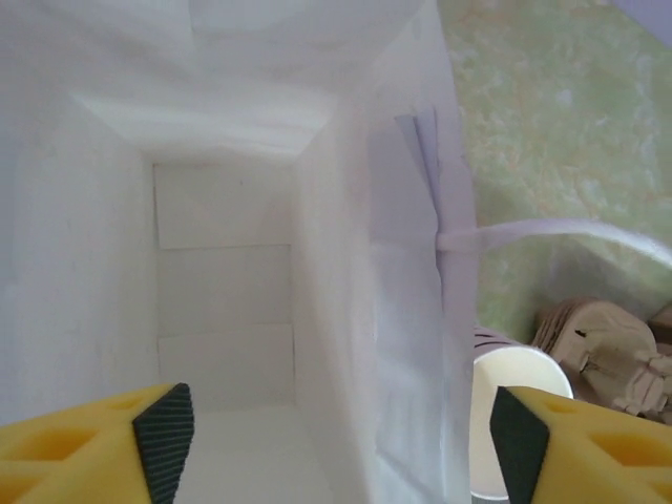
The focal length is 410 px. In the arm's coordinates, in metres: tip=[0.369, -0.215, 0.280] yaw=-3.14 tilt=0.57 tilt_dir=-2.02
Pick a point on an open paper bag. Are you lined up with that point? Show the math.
Open paper bag: at (227, 273)
Spot straight below the gripper: (258, 285)
Offset right in the image ≈ -0.026 m
Offset up in the image ≈ 0.010 m
Image right, in the arm's axes = (cos(yaw), sin(yaw)) = (cos(-3.14), sin(-3.14)) = (-1.000, -0.002)
Image up, in the arm's axes = (-sin(yaw), cos(yaw)) = (0.002, -1.000)
Move = offset right · image right + offset up · image up = -0.026 · (-1.000, -0.002) + 0.010 · (0.002, -1.000) = (0.026, -0.010) m
Goal = tip + move = (0.369, -0.215) + (0.026, -0.010) = (0.395, -0.225) m
Distance to move = √(0.026² + (-0.010)²) = 0.028 m
Lined up (within 0.02 m)? 0.028 ≥ 0.02, so no
